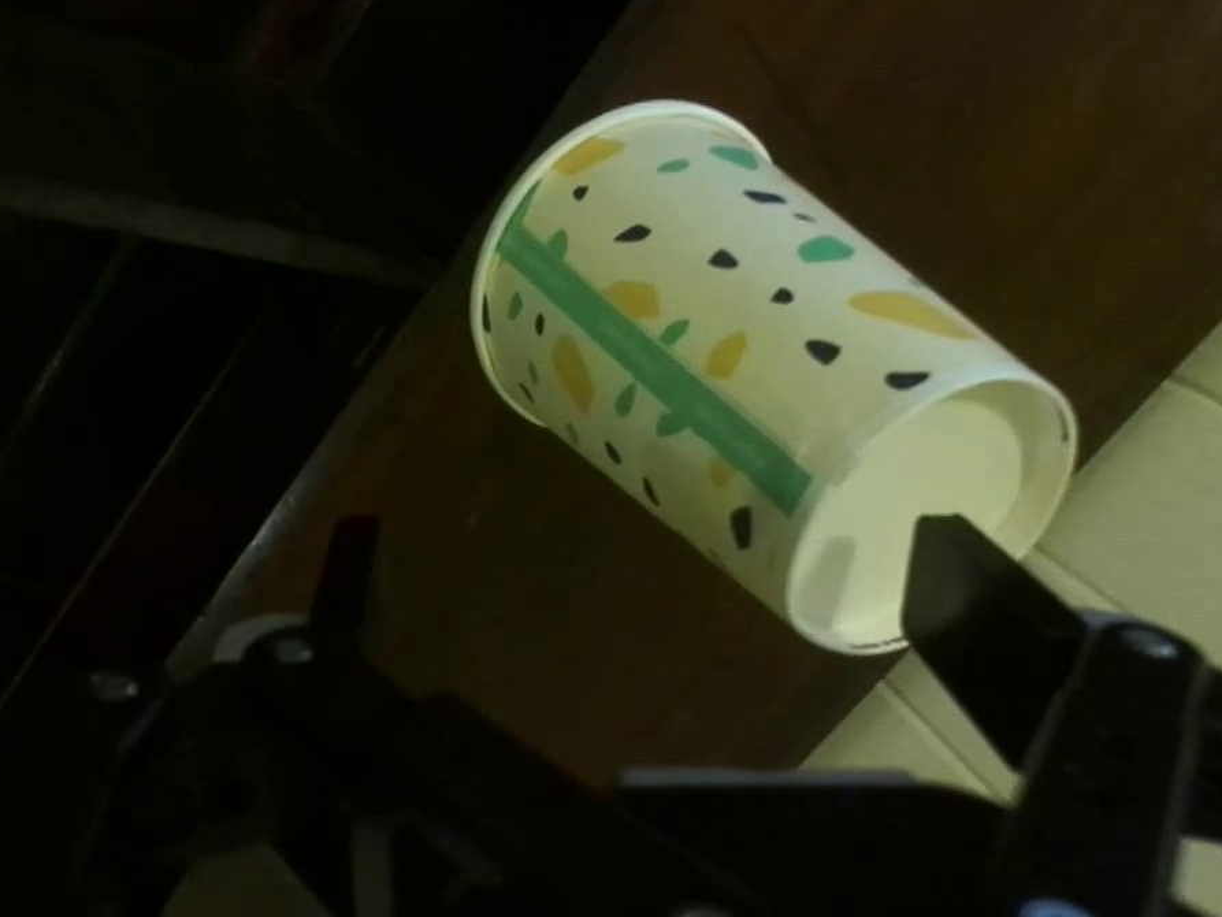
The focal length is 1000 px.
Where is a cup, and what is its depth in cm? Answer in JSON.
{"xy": [706, 330], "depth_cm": 18.3}
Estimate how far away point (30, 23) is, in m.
0.384
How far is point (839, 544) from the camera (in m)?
0.167
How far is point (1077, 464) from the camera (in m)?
0.371
